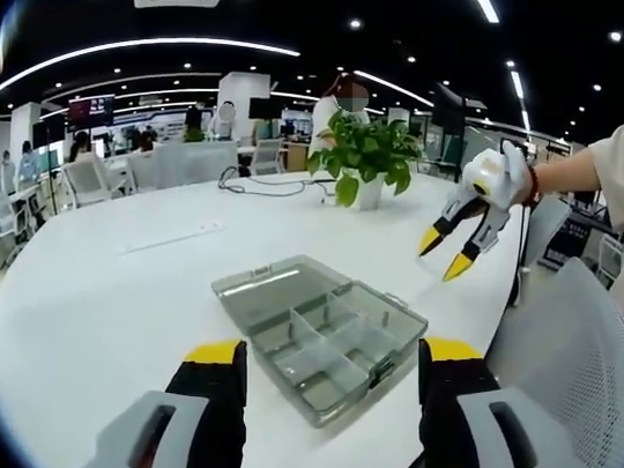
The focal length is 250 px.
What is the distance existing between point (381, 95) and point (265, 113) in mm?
3179

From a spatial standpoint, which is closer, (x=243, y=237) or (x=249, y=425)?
(x=249, y=425)

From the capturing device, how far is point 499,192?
0.705 feet

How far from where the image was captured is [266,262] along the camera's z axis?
43.0cm

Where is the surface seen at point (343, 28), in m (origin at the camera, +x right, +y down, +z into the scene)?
(0.458, -3.527, 3.041)

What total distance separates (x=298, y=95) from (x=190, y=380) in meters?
6.34

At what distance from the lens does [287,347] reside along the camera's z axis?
25.4cm

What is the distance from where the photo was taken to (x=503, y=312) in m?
0.29

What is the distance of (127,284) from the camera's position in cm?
32.1

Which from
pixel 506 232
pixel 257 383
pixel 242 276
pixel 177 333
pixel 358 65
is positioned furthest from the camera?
pixel 358 65

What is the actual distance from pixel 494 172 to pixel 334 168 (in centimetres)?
52.8

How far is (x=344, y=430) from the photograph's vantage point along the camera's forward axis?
0.16 m

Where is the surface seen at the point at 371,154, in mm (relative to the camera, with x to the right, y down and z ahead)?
(168, -230, 659)

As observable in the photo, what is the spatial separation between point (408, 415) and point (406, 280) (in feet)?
0.83

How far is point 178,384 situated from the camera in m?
0.07

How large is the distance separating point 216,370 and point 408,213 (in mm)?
774

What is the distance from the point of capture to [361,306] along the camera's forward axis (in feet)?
0.99

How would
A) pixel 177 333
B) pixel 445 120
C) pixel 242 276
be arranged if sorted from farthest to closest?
pixel 445 120, pixel 242 276, pixel 177 333

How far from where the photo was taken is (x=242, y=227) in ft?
1.90

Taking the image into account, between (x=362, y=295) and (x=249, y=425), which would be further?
(x=362, y=295)

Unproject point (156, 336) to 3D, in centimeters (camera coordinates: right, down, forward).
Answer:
(-19.7, 12.7, 24.0)

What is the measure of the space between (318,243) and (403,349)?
33.6 cm

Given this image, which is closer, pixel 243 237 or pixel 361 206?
pixel 243 237
